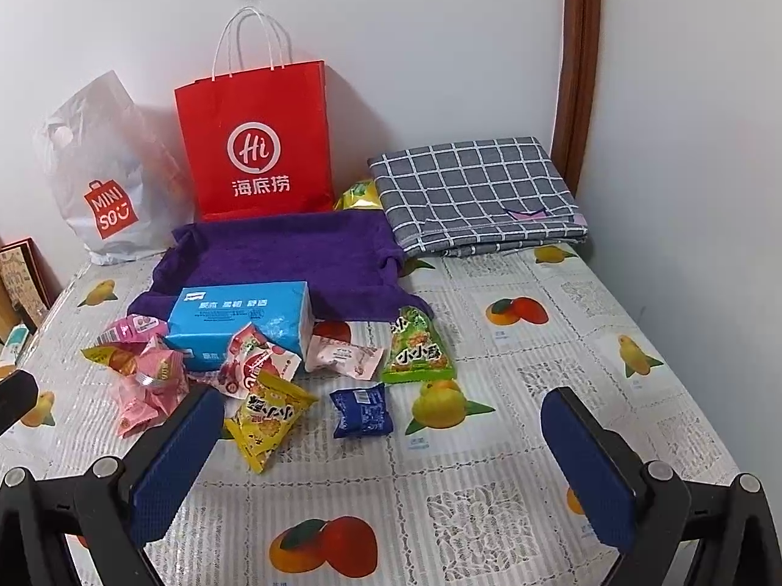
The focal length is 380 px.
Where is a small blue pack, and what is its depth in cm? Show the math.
Pixel: (363, 409)
Edge pixels: (339, 416), (387, 408)
Apparent span = √((387 - 339)² + (416 - 408)²) = 49 px
Real span ≈ 4.3 cm
Distance from the camera = focal length · real span / apparent span = 380 · 4.3 / 49 = 33.3 cm
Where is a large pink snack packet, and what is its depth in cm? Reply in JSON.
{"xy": [356, 362], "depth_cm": 36.9}
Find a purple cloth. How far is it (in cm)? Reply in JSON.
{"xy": [349, 258], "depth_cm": 53.9}
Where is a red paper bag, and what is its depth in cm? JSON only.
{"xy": [254, 128], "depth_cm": 50.4}
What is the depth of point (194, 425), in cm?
8.7
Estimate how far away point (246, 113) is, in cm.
48.9
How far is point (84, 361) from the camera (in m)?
0.372
